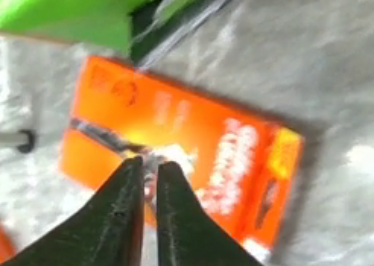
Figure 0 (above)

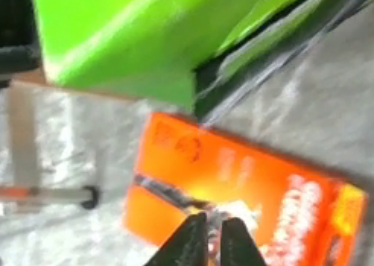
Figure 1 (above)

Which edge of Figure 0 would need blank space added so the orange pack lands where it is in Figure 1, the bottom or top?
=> Top
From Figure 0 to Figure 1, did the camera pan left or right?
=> Left
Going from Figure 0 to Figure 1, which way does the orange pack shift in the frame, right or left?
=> Right
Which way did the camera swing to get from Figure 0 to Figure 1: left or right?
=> Left
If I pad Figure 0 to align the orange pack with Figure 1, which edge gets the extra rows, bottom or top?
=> Top
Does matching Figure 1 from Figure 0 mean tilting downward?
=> No
